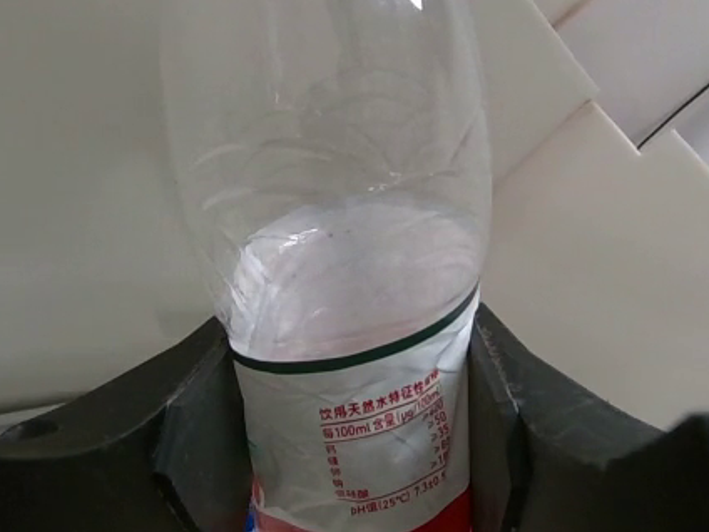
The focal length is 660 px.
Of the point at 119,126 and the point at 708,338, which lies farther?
the point at 708,338

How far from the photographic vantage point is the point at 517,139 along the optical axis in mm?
676

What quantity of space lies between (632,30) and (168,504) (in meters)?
0.732

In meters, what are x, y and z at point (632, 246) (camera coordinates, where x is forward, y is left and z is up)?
(0.654, -0.284, 0.019)

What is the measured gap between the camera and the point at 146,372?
0.100m

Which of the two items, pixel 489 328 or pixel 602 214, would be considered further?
pixel 602 214

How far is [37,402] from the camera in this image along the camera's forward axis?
23.74 inches

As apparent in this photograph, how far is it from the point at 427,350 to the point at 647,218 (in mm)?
612

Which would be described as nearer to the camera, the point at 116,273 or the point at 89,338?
the point at 116,273

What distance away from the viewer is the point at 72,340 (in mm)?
538

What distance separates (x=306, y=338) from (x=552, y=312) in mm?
634

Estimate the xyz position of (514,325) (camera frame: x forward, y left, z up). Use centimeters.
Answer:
(71.9, -17.6, -6.5)

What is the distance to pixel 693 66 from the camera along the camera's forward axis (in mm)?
707

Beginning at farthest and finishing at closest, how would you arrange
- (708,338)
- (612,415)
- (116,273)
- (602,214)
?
(602,214) → (708,338) → (116,273) → (612,415)

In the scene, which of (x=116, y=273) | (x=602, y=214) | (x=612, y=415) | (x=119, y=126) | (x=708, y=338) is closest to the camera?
(x=612, y=415)

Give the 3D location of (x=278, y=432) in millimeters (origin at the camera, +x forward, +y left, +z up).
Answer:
(111, 12, -27)

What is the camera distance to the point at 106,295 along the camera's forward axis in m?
0.505

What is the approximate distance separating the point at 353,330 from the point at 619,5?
26.91 inches

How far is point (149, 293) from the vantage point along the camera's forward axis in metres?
0.539

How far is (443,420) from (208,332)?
0.045 metres

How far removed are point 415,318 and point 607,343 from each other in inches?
24.37

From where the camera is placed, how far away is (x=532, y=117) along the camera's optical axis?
2.167 ft

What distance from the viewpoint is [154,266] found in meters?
0.508
